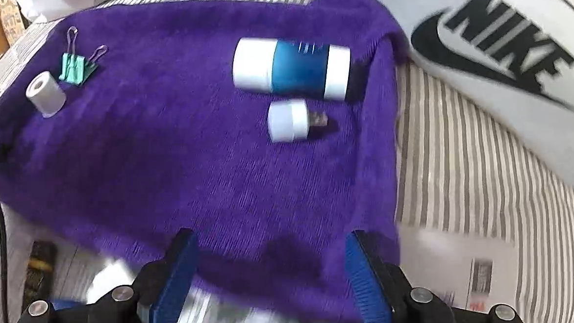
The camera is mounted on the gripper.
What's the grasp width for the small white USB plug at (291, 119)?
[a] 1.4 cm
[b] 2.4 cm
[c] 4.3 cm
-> [b]
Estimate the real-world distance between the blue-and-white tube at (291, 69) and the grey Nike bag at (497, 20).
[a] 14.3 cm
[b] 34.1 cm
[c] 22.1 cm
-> [a]
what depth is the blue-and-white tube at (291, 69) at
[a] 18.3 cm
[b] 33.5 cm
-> [a]
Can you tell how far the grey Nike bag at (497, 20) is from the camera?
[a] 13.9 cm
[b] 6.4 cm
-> [a]
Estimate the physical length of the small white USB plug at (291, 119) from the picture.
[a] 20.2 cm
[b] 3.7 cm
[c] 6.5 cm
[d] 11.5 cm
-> [b]
